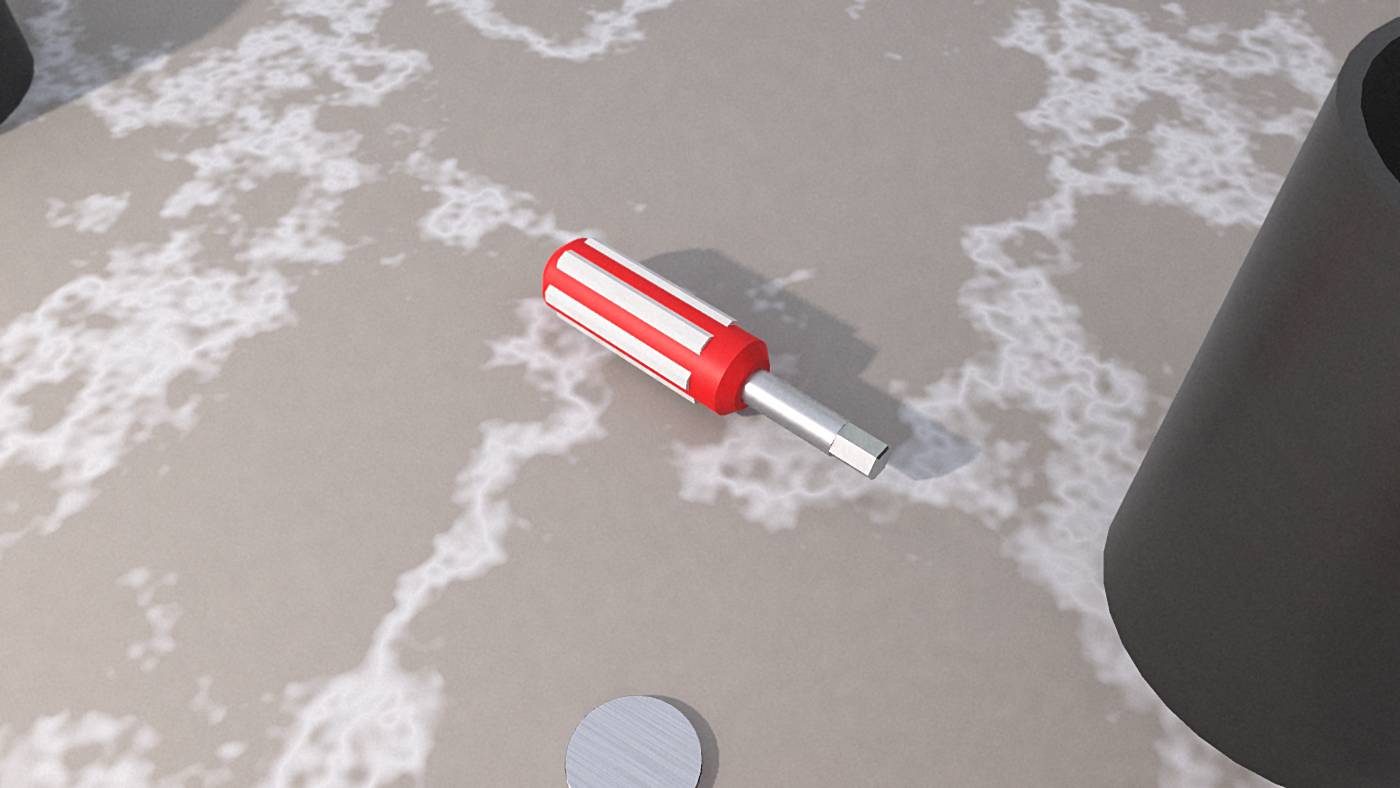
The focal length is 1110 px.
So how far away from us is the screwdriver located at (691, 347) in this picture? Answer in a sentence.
Its depth is about 9.1 in.

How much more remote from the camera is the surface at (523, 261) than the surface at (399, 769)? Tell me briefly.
Around 3.4 in, I think.

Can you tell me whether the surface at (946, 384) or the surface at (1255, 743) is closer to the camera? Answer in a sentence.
The surface at (1255, 743) is nearer the lens.

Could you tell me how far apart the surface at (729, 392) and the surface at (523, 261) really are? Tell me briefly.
About 2.9 in.

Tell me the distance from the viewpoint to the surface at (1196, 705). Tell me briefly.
7.5 in from the camera.

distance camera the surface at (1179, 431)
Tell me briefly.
About 7.2 in.

